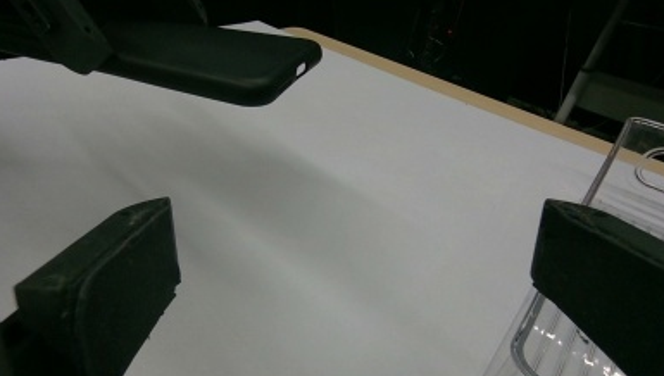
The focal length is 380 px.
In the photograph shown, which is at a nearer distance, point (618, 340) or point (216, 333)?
point (618, 340)

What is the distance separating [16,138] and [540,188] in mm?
447

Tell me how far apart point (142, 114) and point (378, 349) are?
1.002 feet

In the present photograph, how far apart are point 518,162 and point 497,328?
194 mm

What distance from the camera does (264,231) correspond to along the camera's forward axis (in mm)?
252

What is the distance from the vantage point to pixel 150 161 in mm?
299

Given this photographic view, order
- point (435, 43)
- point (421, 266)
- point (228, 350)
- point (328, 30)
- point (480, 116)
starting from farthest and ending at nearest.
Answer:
point (435, 43) > point (328, 30) > point (480, 116) > point (421, 266) > point (228, 350)

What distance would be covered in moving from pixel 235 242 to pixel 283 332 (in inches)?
2.82

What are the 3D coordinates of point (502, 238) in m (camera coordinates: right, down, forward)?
(0.122, 0.036, 0.271)

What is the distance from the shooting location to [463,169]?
33.7 cm

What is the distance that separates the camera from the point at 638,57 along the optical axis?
1552mm

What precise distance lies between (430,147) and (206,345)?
0.265 meters

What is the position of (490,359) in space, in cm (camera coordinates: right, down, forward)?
(8.2, 8.9, 19.7)

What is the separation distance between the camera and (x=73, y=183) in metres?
0.269

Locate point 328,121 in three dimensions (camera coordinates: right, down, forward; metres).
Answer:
(-0.004, -0.068, 0.384)

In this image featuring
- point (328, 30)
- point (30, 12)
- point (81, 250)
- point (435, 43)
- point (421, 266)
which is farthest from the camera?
point (435, 43)

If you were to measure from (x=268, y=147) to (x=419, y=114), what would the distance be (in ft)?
0.591

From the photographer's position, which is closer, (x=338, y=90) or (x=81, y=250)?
(x=81, y=250)

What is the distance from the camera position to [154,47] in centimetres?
17.1

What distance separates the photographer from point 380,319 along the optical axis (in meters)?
0.208

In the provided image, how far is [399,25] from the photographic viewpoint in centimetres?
161.5

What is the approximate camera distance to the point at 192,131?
342mm

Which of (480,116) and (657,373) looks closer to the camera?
(657,373)
